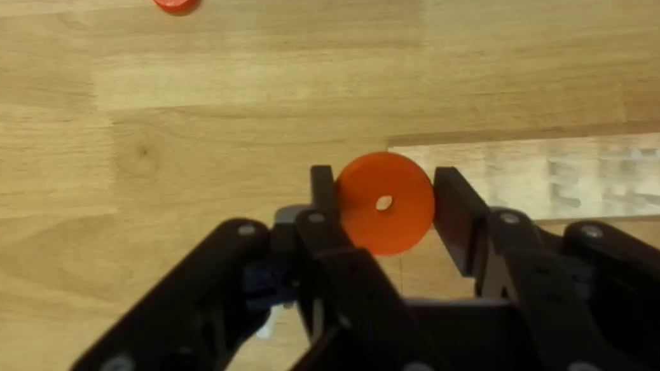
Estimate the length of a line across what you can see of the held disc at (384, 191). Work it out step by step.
True size ≈ 3.7 cm
Endpoints: (381, 151), (391, 255)
Size in the image = √((391 - 381)² + (255 - 151)²) = 104 px
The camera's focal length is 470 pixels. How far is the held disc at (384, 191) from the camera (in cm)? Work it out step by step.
Depth = focal length × true size / size in the image = 470 × 3.7 / 104 = 16.7 cm
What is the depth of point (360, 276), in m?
0.094
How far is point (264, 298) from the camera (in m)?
0.118
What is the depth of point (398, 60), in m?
0.332
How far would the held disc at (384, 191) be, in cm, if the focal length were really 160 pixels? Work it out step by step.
Depth = focal length × true size / size in the image = 160 × 3.7 / 104 = 5.7 cm
